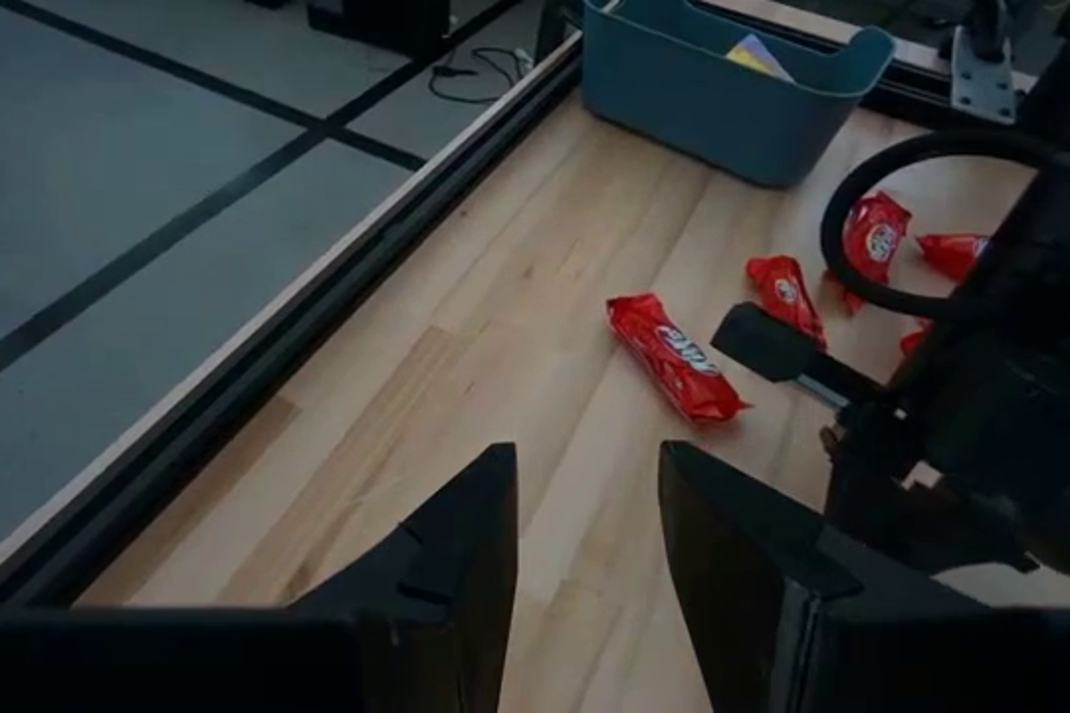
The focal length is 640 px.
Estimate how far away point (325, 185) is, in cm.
172.7
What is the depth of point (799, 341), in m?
0.226
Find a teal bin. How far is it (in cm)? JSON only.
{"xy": [757, 121], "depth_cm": 41.5}
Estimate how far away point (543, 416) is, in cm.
30.7
